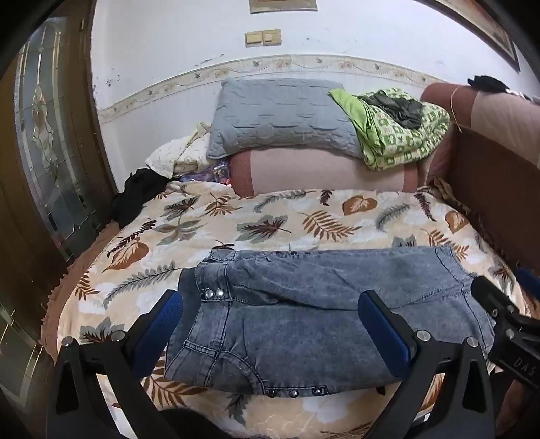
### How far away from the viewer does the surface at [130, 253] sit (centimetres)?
49.1 centimetres

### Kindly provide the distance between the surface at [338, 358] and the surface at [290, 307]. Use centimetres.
12.1 centimetres

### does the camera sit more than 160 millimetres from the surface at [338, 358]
yep

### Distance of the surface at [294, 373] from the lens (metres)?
0.242 metres

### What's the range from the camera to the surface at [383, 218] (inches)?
22.8 inches

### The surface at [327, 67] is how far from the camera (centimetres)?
72.7 centimetres

